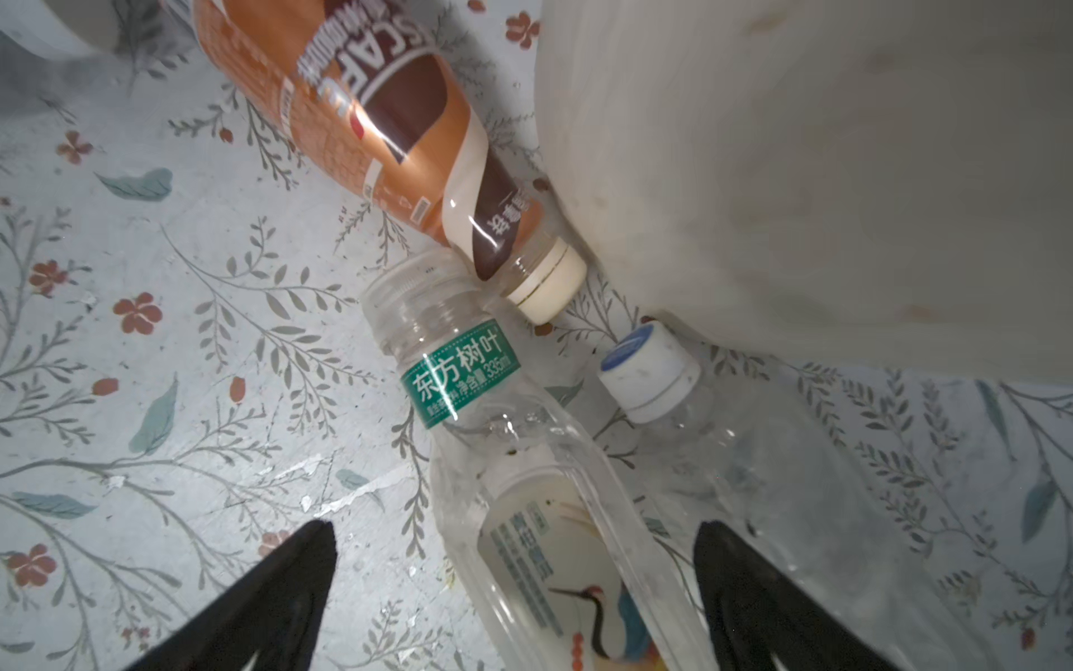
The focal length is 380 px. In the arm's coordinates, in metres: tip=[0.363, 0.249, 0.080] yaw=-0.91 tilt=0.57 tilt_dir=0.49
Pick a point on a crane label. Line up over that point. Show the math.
Crane label: at (522, 511)
Spot straight below the gripper: (508, 525)
Error right in the picture ≈ 0.004 m
Error up in the picture ≈ 0.003 m
Picture right, in the arm's axes = (cos(yaw), sin(yaw)) = (cos(-0.91), sin(-0.91)) = (0.614, -0.790)
Picture up, in the arm's axes = (-sin(yaw), cos(yaw)) = (0.790, 0.614)
Move = error right × picture right + error up × picture up = 0.004 × (0.614, -0.790) + 0.003 × (0.790, 0.614) = (0.005, -0.001) m
New position = tip + move = (0.363, 0.249) + (0.005, -0.001) = (0.368, 0.248) m
Length of the move = √(0.005² + (-0.001)²) = 0.005 m
Already lined up (within 0.02 m)? 0.005 < 0.02, so yes
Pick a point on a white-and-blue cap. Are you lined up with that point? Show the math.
White-and-blue cap: at (651, 374)
Spot straight below the gripper: (508, 525)
Error right in the picture ≈ 0.049 m
Error up in the picture ≈ 0.038 m
Picture right, in the arm's axes = (cos(yaw), sin(yaw)) = (cos(-0.91), sin(-0.91)) = (0.614, -0.790)
Picture up, in the arm's axes = (-sin(yaw), cos(yaw)) = (0.790, 0.614)
Move = error right × picture right + error up × picture up = 0.049 × (0.614, -0.790) + 0.038 × (0.790, 0.614) = (0.060, -0.015) m
New position = tip + move = (0.363, 0.249) + (0.060, -0.015) = (0.423, 0.234) m
Length of the move = √(0.060² + (-0.015)²) = 0.062 m
Lined up (within 0.02 m)? 0.062 ≥ 0.02, so no
